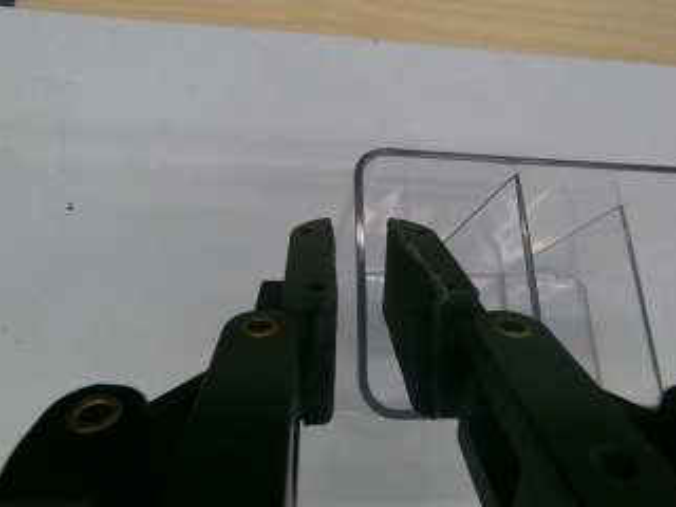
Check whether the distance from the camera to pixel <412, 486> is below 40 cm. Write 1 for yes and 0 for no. 1
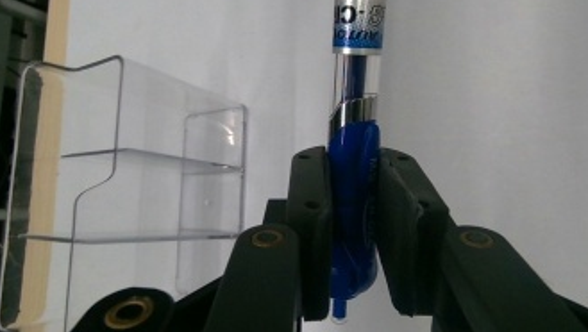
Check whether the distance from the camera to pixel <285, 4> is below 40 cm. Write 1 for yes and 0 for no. 1
